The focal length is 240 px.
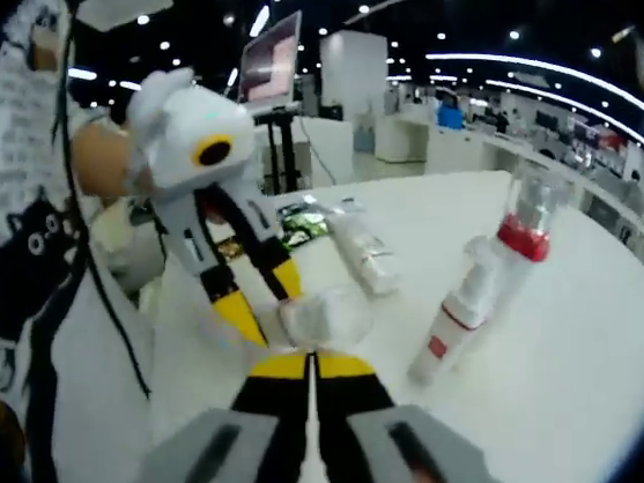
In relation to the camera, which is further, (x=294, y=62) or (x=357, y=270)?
(x=294, y=62)

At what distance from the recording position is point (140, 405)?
11.9 cm

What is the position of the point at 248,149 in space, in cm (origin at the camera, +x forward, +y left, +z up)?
(15.0, 5.0, 6.2)

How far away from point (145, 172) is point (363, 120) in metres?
4.292

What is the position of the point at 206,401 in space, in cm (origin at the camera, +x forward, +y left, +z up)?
(14.4, 9.0, -12.7)

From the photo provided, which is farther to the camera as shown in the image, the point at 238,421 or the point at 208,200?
the point at 208,200

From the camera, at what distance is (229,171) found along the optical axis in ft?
0.525

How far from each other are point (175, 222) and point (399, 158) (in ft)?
11.729

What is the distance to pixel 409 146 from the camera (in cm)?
319.4

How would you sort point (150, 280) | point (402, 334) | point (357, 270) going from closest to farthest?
point (402, 334)
point (357, 270)
point (150, 280)

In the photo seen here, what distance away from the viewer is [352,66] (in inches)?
129.36

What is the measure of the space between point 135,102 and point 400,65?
556.4 centimetres

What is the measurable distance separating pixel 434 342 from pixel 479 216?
385mm

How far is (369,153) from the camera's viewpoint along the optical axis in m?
3.888

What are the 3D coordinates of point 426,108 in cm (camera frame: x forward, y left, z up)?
(254.8, -133.9, 170.2)

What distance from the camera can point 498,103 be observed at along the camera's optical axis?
328.3 centimetres

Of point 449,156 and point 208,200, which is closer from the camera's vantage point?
point 208,200

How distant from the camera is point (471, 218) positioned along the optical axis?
0.404 m

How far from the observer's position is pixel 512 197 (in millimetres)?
114

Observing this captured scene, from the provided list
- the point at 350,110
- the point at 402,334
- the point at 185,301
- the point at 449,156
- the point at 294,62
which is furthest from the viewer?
the point at 350,110

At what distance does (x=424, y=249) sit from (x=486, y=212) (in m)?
0.245

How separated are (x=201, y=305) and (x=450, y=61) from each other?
5900 millimetres

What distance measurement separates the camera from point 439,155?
94.89 inches
